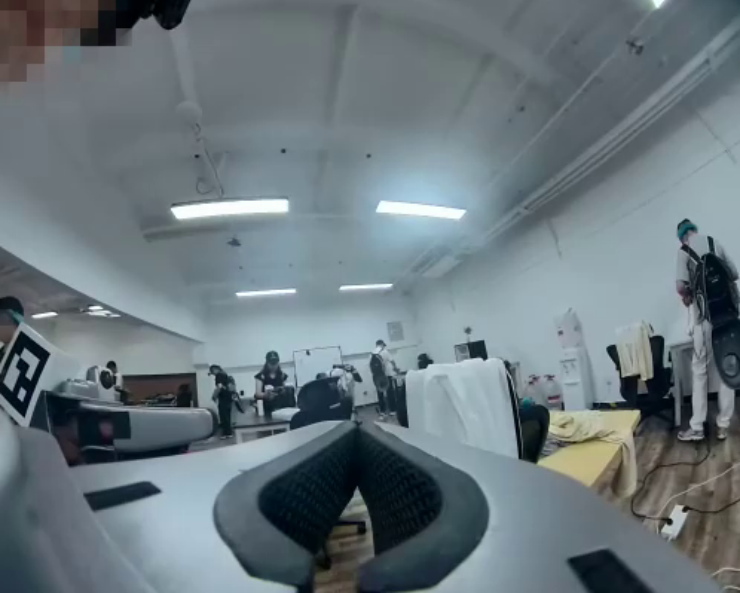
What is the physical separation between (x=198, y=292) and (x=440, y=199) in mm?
6024

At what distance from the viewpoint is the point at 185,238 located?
3.308 metres

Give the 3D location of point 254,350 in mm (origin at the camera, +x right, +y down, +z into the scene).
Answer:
(-3090, 1404, 5468)

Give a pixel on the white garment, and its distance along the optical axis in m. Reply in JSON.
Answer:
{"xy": [471, 404], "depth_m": 0.469}

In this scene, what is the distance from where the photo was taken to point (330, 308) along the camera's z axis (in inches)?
244.82

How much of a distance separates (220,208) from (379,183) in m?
2.373

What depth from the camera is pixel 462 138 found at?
281.3cm

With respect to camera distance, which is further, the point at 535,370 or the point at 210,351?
the point at 210,351

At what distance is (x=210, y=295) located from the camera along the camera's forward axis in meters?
5.201

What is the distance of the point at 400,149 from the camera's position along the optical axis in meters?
2.913

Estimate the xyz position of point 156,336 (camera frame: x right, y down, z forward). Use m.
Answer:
(-5.437, 0.914, 4.303)

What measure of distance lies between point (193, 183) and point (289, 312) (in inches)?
158.70

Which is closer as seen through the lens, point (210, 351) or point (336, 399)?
point (336, 399)

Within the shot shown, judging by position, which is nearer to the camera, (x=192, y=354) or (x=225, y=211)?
(x=225, y=211)

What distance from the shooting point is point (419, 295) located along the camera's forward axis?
6.559 metres

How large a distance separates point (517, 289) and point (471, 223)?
1.523m

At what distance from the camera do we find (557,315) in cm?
287.2

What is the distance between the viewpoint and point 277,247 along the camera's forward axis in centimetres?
428.1
